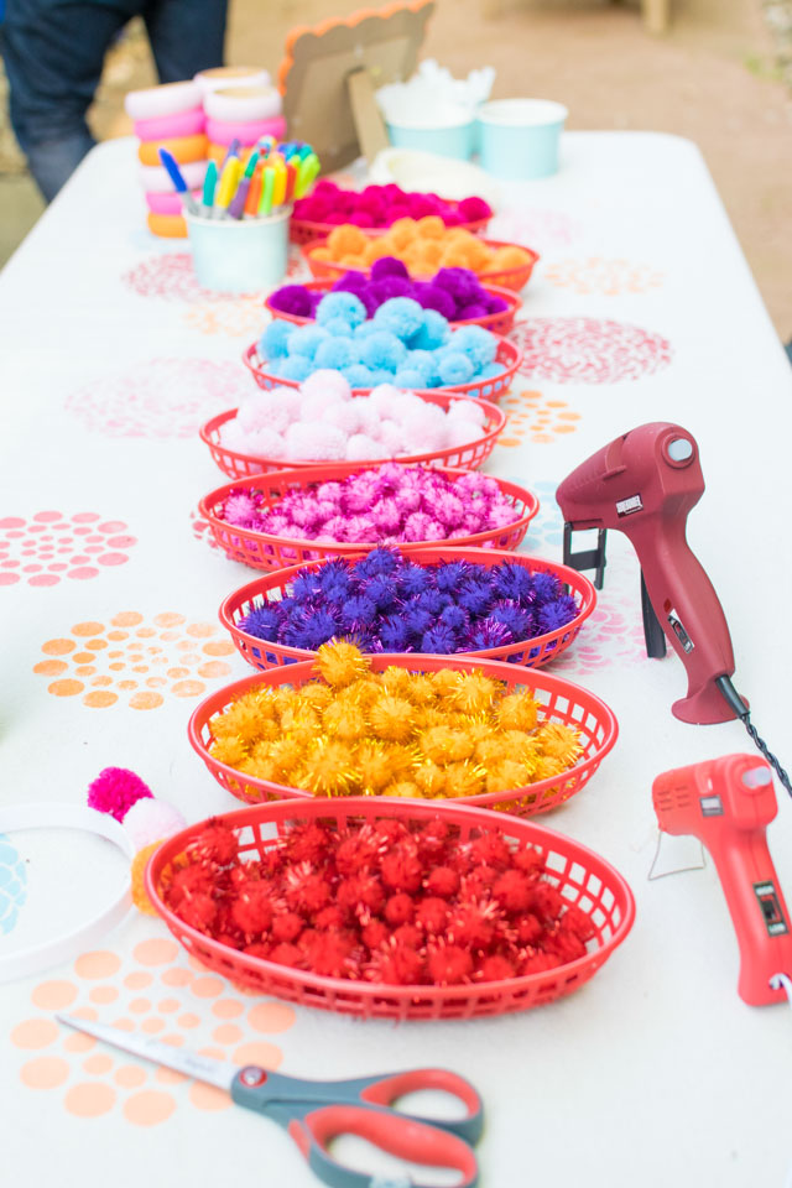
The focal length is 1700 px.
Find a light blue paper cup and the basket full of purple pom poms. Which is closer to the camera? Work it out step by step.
Light blue paper cup: pixel (239, 251), depth ~ 169.9 cm
Basket full of purple pom poms: pixel (413, 606), depth ~ 103.3 cm
Depths: 103.3 < 169.9
Closer: basket full of purple pom poms
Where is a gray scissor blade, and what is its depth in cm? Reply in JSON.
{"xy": [159, 1052], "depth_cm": 78.9}
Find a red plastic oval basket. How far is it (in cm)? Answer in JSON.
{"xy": [410, 1001], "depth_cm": 79.3}
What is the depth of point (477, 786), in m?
0.902
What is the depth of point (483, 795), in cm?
88.6
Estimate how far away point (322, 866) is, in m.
0.854
